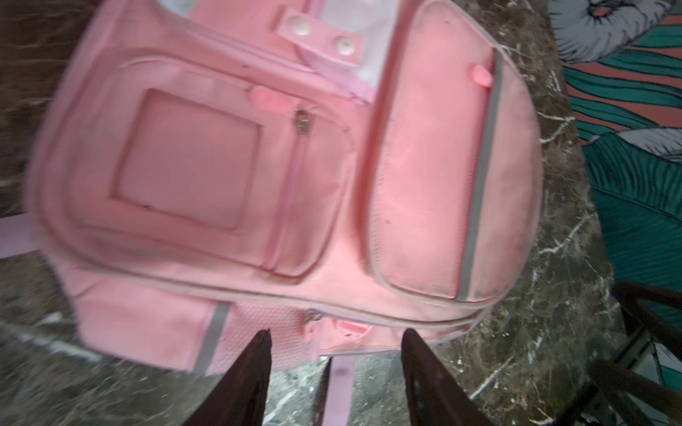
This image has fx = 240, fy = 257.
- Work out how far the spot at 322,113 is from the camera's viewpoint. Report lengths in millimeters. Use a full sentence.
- The spot at 322,113 appears at a camera distance of 164 millimeters.
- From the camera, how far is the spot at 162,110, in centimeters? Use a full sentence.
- From the viewpoint of this photo, the spot at 162,110 is 15.3 centimeters away.
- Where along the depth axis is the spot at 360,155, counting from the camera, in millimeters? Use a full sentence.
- The camera is separated from the spot at 360,155 by 166 millimeters.
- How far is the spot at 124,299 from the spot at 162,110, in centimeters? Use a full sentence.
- From the spot at 124,299 to the spot at 162,110 it is 11.6 centimeters.
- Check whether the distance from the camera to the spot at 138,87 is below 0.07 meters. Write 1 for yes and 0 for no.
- 0
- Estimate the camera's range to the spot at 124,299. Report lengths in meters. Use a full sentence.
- From the viewpoint of this photo, the spot at 124,299 is 0.153 meters away.
